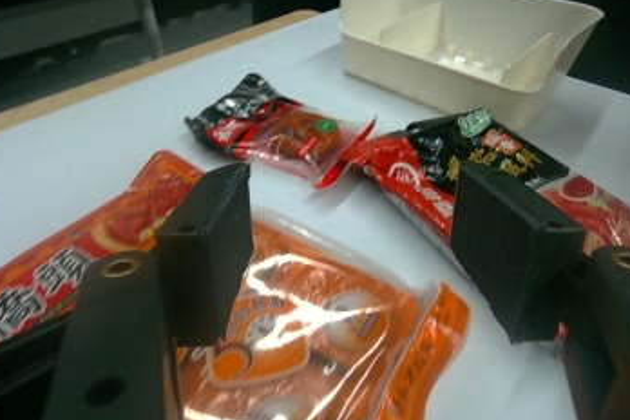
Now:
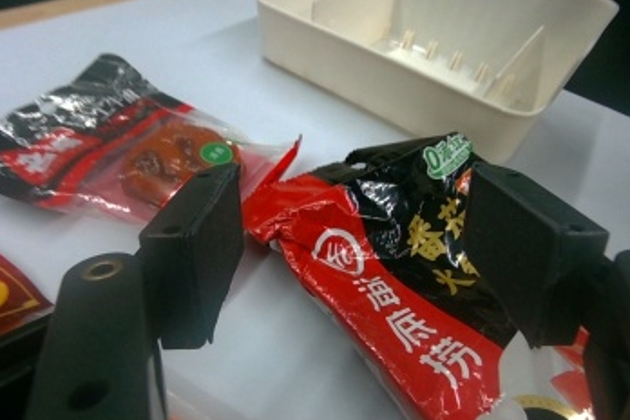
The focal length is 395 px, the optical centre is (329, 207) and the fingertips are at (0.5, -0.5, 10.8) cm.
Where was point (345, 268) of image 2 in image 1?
[408, 183]
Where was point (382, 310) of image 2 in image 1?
[431, 201]
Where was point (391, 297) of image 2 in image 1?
[436, 196]
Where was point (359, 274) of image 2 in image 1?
[416, 186]
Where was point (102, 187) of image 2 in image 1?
[262, 145]
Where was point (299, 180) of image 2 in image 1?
[377, 138]
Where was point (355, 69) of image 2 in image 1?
[411, 72]
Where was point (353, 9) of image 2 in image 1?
[409, 33]
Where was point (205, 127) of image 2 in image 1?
[314, 113]
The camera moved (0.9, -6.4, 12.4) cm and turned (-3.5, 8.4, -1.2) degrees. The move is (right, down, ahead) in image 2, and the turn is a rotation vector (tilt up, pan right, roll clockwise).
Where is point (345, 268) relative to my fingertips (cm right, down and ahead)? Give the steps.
In image 1: (408, 183)
Lens distortion: small
With the camera's turn undone = (408, 183) rotated by (3.5, -8.4, 1.2) degrees = (350, 160)
Parallax in y = 160 - 268 = -108 px
Pixels from centre = 160 - 207 = -47 px
Depth = (focal length · move down - pixels from centre · move ahead) / parallax = (395 · (-6.4) - (-47) · 12.4) / (-108) = (-2528 - (-582.8)) / (-108) = -1945.2 / (-108) = 18.0 cm
Right of the camera = (x - centre x) · depth / focal length = (345 - 329) · 18.0 / 395 = 0.7 cm
Down from the camera = (y - centre y) · depth / focal length = (268 - 207) · 18.0 / 395 = 2.8 cm
From the fingertips = (right, down, depth) - fingertips = (0.7, 2.8, 18.0) - (0.5, -0.5, 10.8) = (0.2, 3.3, 7.2) cm
Is that point where the fingertips would close? no
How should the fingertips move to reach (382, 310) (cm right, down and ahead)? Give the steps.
In image 1: (431, 201)
Lens distortion: small
With the camera's turn undone = (431, 201) rotated by (3.5, -8.4, 1.2) degrees = (372, 179)
Parallax in y = 179 - 310 = -131 px
Pixels from centre = 179 - 207 = -28 px
Depth = (focal length · move down - pixels from centre · move ahead) / parallax = (395 · (-6.4) - (-28) · 12.4) / (-131) = (-2528 - (-347.2)) / (-131) = -2180.8 / (-131) = 16.6 cm
Right of the camera = (x - centre x) · depth / focal length = (382 - 329) · 16.6 / 395 = 2.2 cm
Down from the camera = (y - centre y) · depth / focal length = (310 - 207) · 16.6 / 395 = 4.3 cm
From the fingertips = (right, down, depth) - fingertips = (2.2, 4.3, 16.6) - (0.5, -0.5, 10.8) = (1.7, 4.8, 5.8) cm
Is that point where the fingertips would close? no
